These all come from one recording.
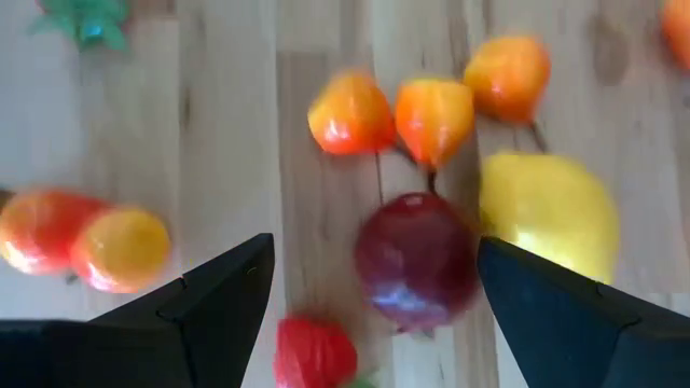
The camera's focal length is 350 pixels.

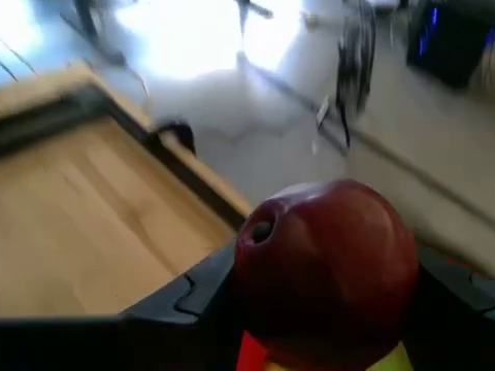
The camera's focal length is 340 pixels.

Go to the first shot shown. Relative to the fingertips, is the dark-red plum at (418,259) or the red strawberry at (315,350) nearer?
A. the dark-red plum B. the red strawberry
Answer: A. the dark-red plum
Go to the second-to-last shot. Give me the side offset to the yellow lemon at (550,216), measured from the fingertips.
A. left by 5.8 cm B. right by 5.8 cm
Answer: B. right by 5.8 cm
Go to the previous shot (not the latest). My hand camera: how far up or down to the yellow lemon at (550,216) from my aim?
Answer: up by 1.0 cm
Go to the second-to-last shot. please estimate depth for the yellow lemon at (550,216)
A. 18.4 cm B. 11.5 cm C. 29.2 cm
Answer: B. 11.5 cm
